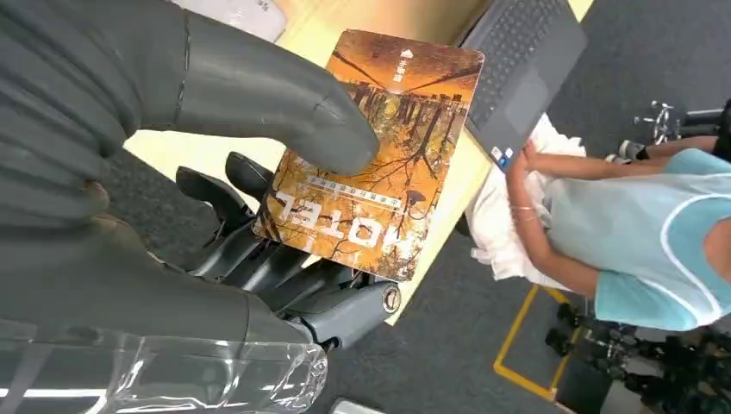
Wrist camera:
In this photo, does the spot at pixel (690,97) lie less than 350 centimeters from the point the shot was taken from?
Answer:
Yep
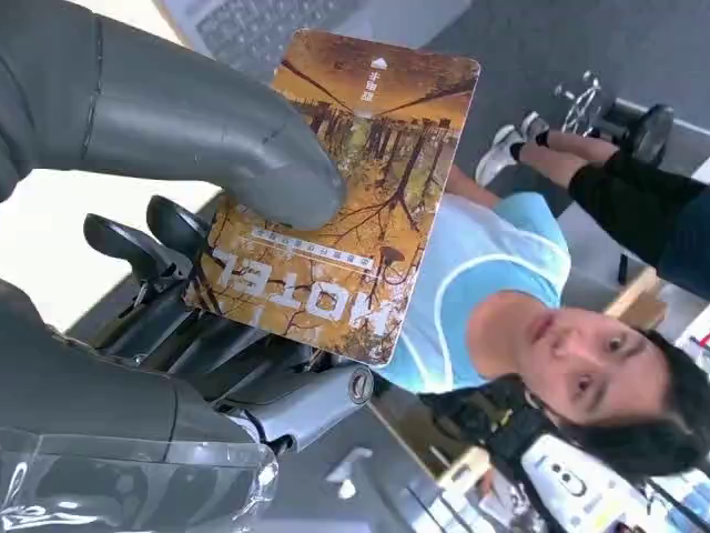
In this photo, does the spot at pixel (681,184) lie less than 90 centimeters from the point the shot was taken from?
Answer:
Nope
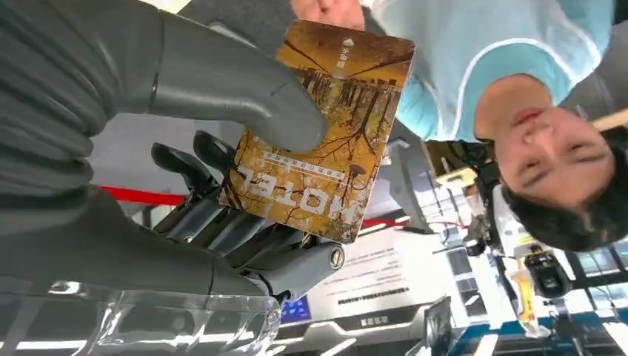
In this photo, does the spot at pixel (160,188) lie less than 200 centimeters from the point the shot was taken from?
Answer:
Nope
